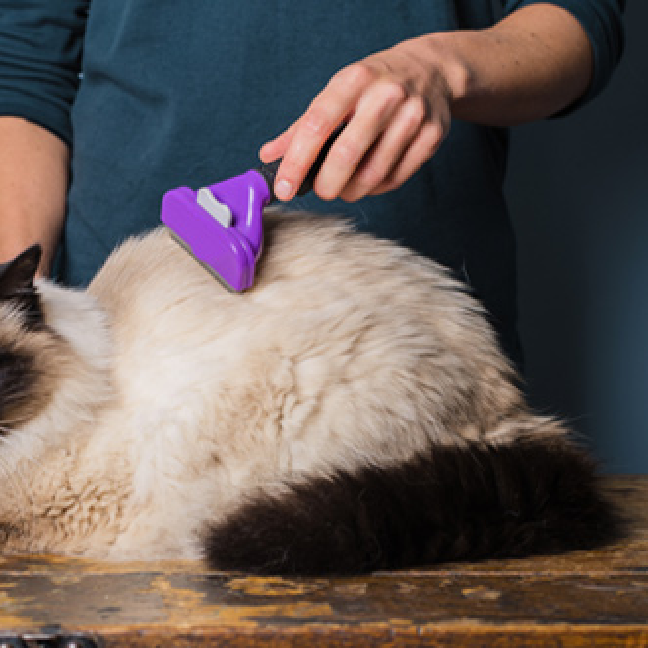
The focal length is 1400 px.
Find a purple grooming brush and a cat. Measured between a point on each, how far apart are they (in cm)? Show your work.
Purple grooming brush: pixel (229, 221), depth ≈ 74.4 cm
Cat: pixel (194, 414), depth ≈ 73.4 cm
Gap in the image plane ≈ 10.4 cm
Depth gap = 74.4 - 73.4 = 1.0 cm
Straight-line distance = sqrt(gap in the image plane^2 + depth gap^2) = sqrt(10.4^2 + 1.0^2) = 10.4 cm
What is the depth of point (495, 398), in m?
0.786
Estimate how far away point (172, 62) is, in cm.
96.6
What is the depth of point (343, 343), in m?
0.742
